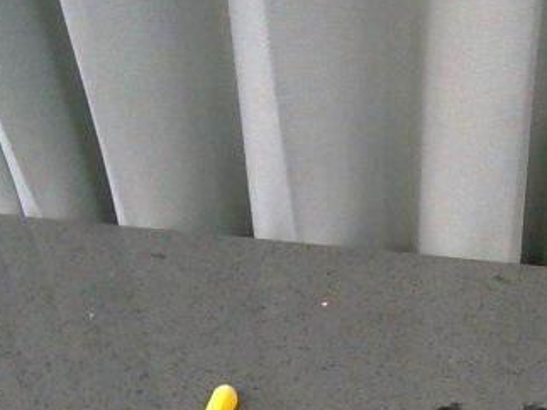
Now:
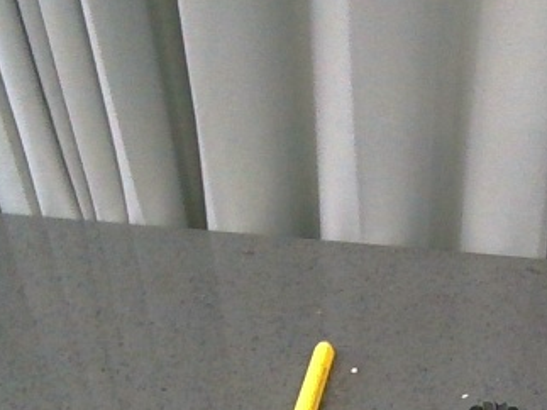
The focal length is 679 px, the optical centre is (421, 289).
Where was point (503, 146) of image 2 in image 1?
[466, 129]
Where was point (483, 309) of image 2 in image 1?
[435, 334]
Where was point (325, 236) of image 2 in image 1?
[256, 232]
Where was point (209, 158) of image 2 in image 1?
[107, 141]
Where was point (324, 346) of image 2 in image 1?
[224, 391]
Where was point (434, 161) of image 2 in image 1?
[384, 146]
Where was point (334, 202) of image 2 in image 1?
[264, 195]
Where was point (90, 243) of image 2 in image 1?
out of view
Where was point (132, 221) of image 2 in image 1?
[27, 213]
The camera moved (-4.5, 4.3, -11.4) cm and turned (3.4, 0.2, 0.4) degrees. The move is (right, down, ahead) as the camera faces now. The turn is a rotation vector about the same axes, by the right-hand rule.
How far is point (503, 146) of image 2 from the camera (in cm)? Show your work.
In image 1: (466, 129)
Lens distortion: small
With the camera's turn undone = (466, 129) rotated by (-3.4, -0.2, -0.4) degrees = (462, 171)
Shift in x = 462 − 503 = -41 px
Pixels from centre = 462 − 421 = 41 px
Depth = (focal length × move right − pixels from centre × move ahead) / shift = (679 × (-4.5) − 41 × (-11.4)) / (-41) = (-3055.5 − (-467.4)) / (-41) = -2588.1 / (-41) = 63.1 cm
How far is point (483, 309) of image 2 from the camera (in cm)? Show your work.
In image 1: (435, 334)
Lens distortion: small
With the camera's turn undone = (435, 334) rotated by (-3.4, -0.2, -0.4) degrees = (433, 375)
Shift in y = 375 − 309 = 66 px
Pixels from centre = 375 − 289 = 86 px
Depth = (focal length × move down − pixels from centre × move ahead) / shift = (679 × 4.3 − 86 × (-11.4)) / 66 = (2919.7 − (-980.4)) / 66 = 3900.1 / 66 = 59.1 cm
